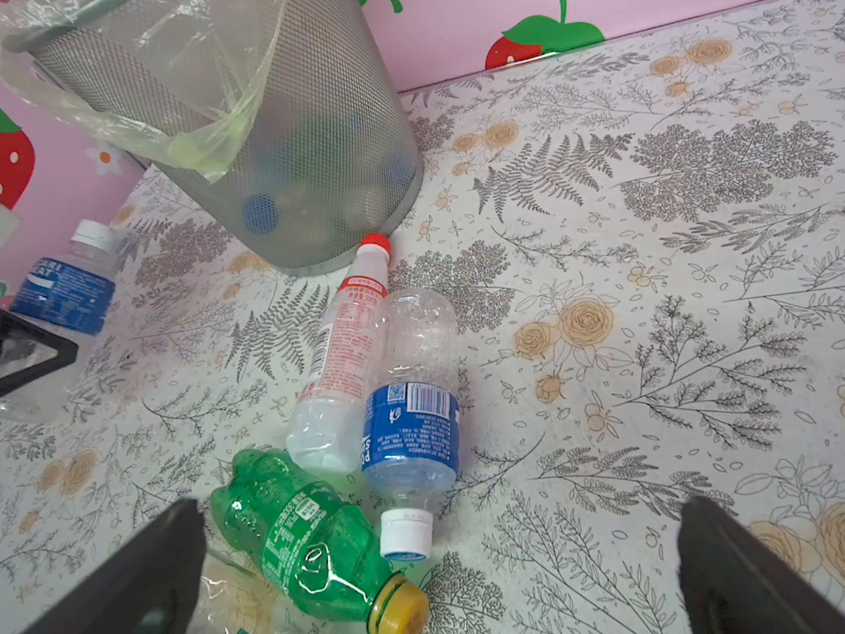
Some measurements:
After exchanging the two side halves of this picture, would the right half contain the green bottle seen at (283, 516)?
yes
To reach the green bottle seen at (283, 516) from the image centre, should the gripper move away from or towards the image's left edge?
towards
